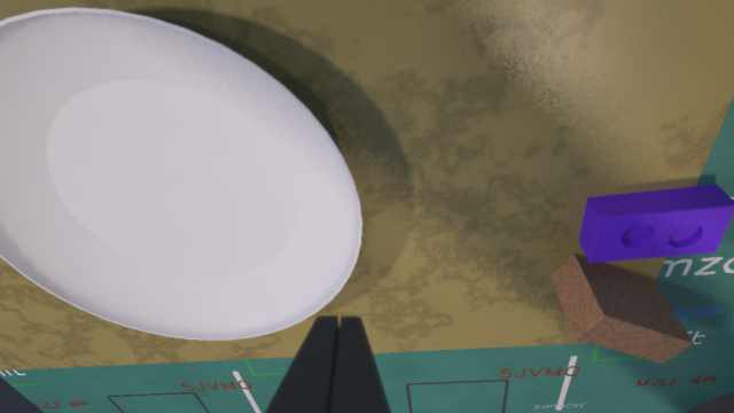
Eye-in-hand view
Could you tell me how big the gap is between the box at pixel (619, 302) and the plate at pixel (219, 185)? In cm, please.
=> 13.3 cm
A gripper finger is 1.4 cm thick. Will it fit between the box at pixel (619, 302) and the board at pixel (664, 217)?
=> no
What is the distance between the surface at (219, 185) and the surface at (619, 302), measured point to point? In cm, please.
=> 24.3 cm
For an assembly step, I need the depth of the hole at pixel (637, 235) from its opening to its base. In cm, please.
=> 0.5 cm
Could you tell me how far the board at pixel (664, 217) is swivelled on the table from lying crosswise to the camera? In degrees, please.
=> 9 deg
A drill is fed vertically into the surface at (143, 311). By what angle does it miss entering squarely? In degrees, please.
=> 36 deg
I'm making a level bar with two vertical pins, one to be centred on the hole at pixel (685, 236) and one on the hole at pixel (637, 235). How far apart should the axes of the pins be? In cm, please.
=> 2.6 cm
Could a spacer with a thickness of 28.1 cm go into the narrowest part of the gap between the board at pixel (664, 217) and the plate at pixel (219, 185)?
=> no
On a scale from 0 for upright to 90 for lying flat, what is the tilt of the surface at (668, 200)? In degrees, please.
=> 0 deg
